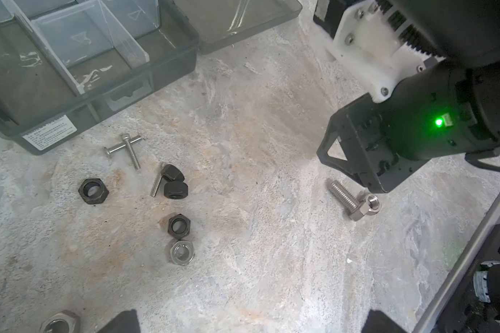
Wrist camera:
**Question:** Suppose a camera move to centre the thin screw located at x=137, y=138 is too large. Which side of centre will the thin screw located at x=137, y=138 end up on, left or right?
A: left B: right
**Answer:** B

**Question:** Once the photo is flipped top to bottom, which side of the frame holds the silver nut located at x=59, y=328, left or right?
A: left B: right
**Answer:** A

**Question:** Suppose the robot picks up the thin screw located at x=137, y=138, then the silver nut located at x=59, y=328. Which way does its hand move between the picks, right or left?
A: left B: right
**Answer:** A

